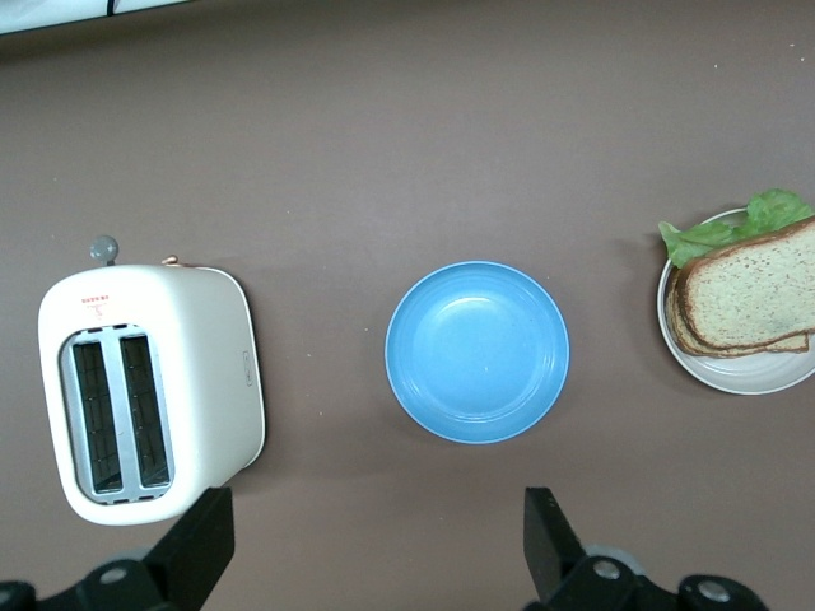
So that the arms' paths don't cross, which object should the left-hand arm in the image handle, the toaster at pixel 171,368 or the bread slice at pixel 745,295?
(1) the bread slice (2) the toaster
(2) the toaster
Turn the photo upside down with a half-turn. Is the toaster at pixel 171,368 then to the right or left of the bread slice at pixel 745,295?
(1) right (2) left
(1) right
